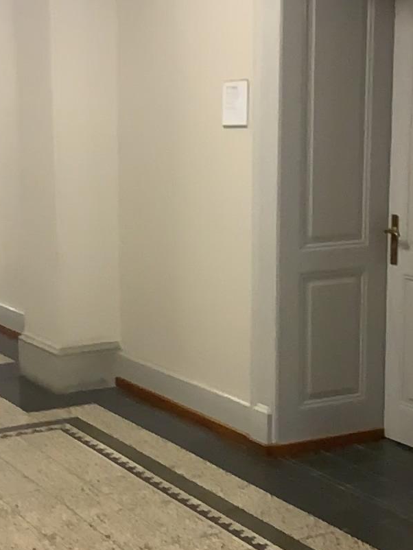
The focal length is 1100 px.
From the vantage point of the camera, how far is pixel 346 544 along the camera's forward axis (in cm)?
401

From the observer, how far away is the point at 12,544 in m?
3.99

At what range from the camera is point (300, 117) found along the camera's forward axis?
15.7 feet

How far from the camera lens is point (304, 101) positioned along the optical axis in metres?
4.81

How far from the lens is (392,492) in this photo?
4.58m

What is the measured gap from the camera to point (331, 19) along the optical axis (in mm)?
4987

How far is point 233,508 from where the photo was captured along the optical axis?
439cm

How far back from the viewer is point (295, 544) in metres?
4.02
